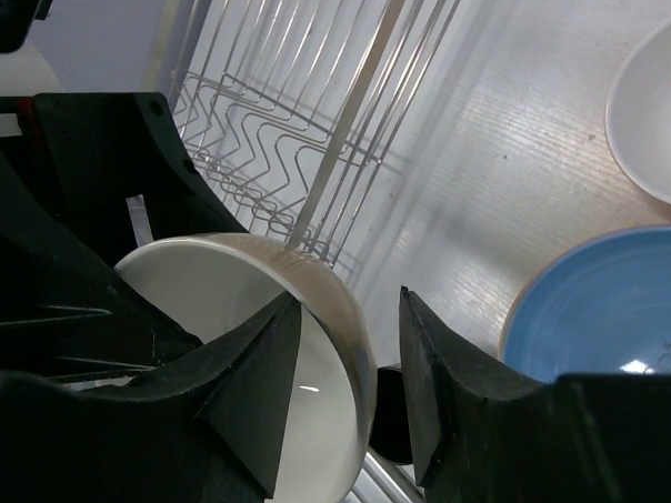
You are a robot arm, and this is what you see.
the bowl at (x=658, y=113) ahead of fingertips along the tool axis: 16.1 centimeters
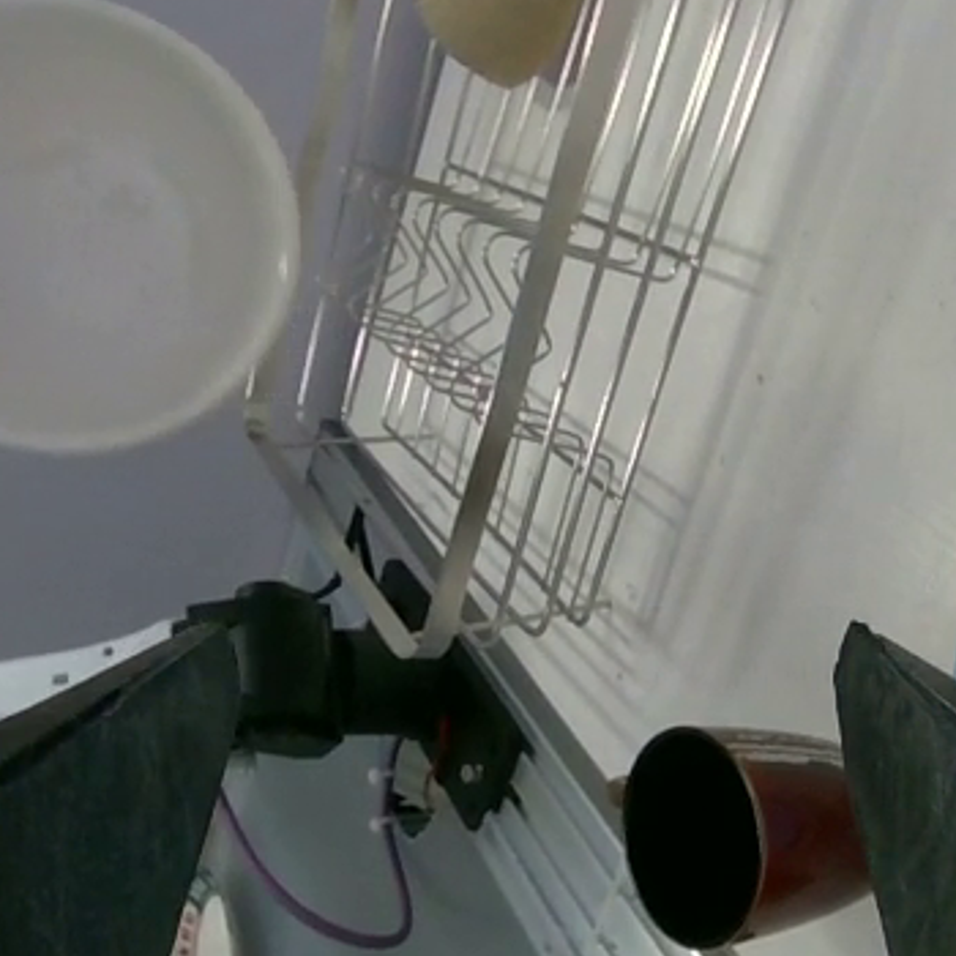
the dark brown mug ahead of fingertips along the tool axis: 3.6 centimeters
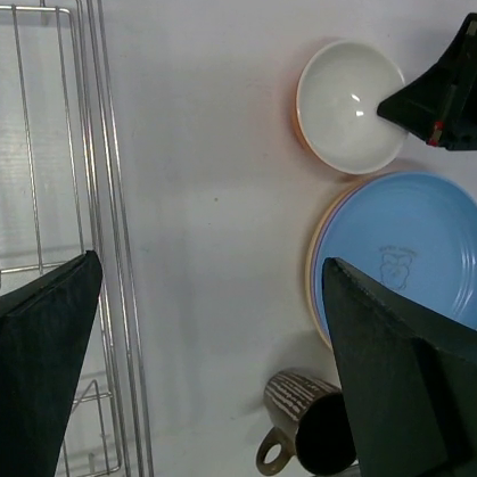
the dark brown mug at (x=311, y=430) ahead of fingertips along the tool axis: 1.6 centimeters
